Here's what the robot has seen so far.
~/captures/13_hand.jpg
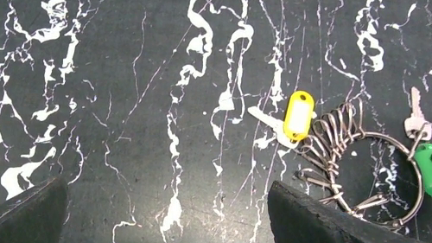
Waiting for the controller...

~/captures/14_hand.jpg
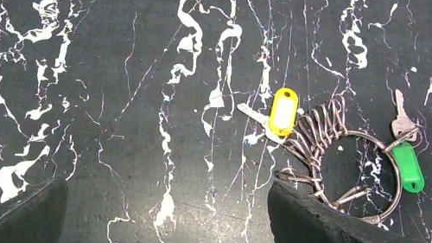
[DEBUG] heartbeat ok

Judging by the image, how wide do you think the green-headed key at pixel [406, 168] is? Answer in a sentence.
The span of the green-headed key at pixel [406, 168] from edge to edge is 1.9 centimeters.
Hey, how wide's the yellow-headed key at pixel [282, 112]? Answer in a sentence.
The yellow-headed key at pixel [282, 112] has a width of 2.3 centimeters.
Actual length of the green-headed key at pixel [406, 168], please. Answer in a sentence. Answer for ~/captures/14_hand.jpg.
Tip to tip, the green-headed key at pixel [406, 168] measures about 4.6 centimeters.
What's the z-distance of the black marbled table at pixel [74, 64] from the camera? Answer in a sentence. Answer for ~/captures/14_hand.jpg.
The distance between the camera and the black marbled table at pixel [74, 64] comes out to 30.6 centimeters.
